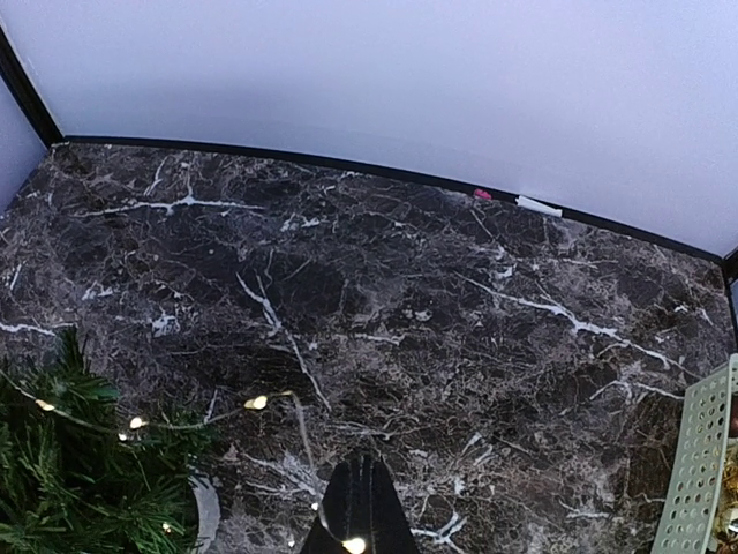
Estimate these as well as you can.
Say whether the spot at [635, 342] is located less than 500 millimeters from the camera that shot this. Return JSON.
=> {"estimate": true}
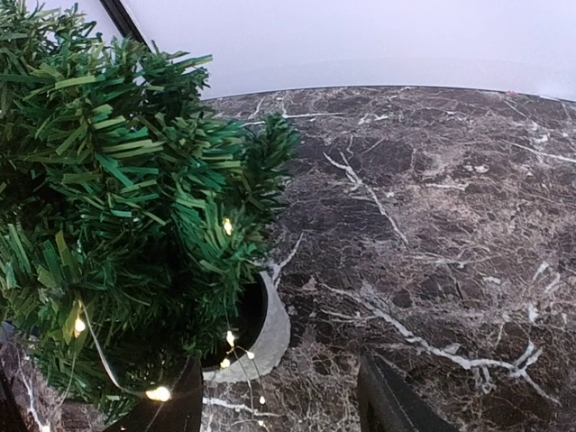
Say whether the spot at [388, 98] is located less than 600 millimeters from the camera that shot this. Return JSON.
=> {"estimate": true}
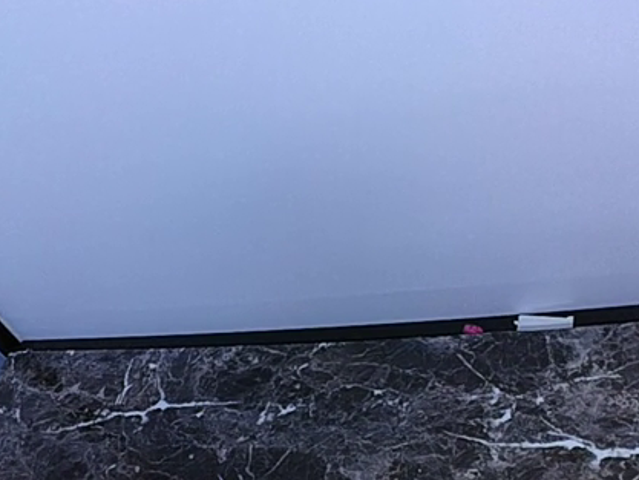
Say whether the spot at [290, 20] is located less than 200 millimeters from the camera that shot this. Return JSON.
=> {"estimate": false}
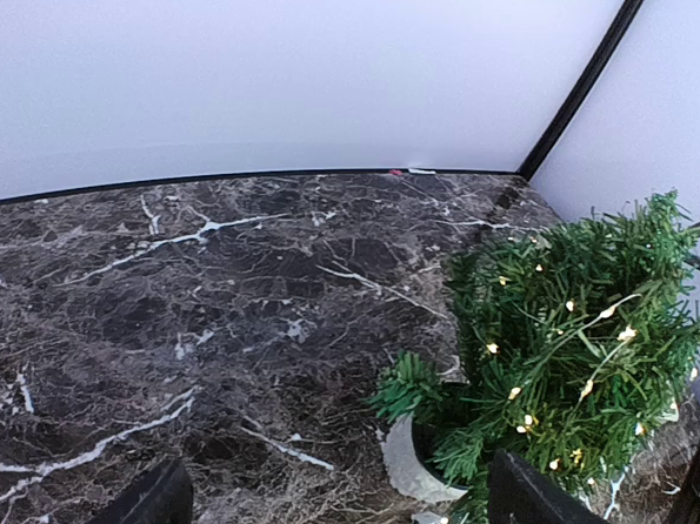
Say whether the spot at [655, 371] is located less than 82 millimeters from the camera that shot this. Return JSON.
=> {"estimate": false}
